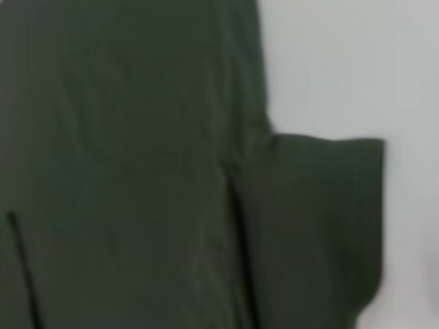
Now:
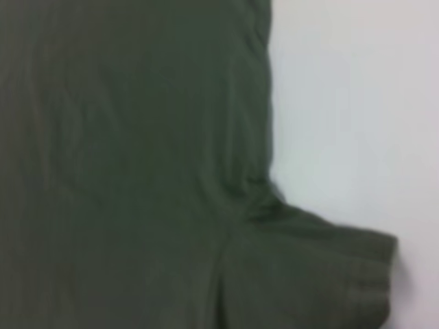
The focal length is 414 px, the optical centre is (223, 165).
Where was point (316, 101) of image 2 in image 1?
[305, 29]
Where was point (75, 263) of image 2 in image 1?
[121, 225]
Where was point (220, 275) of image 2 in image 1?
[241, 209]
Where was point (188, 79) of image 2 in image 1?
[189, 39]
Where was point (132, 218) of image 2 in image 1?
[161, 177]
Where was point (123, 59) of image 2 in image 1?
[133, 36]
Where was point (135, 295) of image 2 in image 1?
[173, 242]
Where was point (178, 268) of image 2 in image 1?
[204, 211]
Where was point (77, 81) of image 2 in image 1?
[98, 67]
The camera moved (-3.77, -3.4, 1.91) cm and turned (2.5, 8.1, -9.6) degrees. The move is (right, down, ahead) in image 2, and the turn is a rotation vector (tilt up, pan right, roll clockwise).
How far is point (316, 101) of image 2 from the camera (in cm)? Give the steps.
In image 1: (305, 29)
Lens distortion: small
Corrected for the turn = (305, 29) rotated by (-2.5, -8.1, 9.6) degrees = (264, 61)
Parallax in x = 264 − 316 = -52 px
Pixels from centre = 264 − 223 = 41 px
Depth = (focal length × move right − pixels from centre × move ahead) ÷ parallax = (414 × (-3.77) − 41 × 1.91) ÷ (-52) = (-1560.78 − 78.31) ÷ (-52) = -1639.09 ÷ (-52) = 31.5 cm
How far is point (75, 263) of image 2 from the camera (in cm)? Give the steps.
In image 1: (121, 225)
Lens distortion: small
Corrected for the turn = (121, 225) rotated by (-2.5, -8.1, 9.6) degrees = (45, 223)
Parallax in y = 223 − 263 = -40 px
Pixels from centre = 223 − 165 = 58 px
Depth = (focal length × move down − pixels from centre × move ahead) ÷ parallax = (414 × (-3.4) − 58 × 1.91) ÷ (-40) = (-1407.6 − 110.78) ÷ (-40) = -1518.38 ÷ (-40) = 38.0 cm
